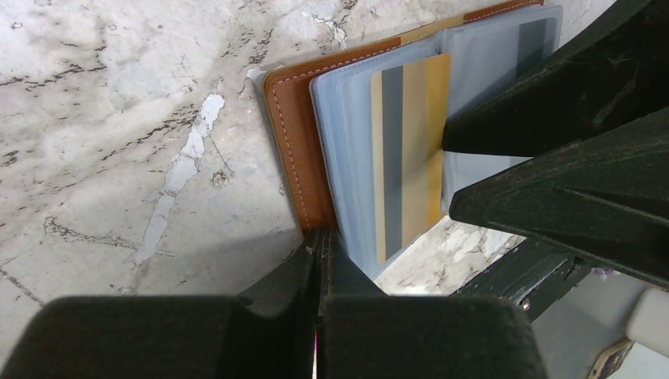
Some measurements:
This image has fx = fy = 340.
Q: How far do you reckon point (349, 20) is from point (614, 159)? [centimeters]
A: 9.9 cm
Q: From the camera, how far is point (651, 356)? [centimeters]
A: 67.9 cm
Q: What's the range from the camera to the can at (385, 374)? [centimeters]
If it isn't there, say 'none'.
A: none
Q: Point to a card. If it isn't there, say 'none'.
A: (410, 150)
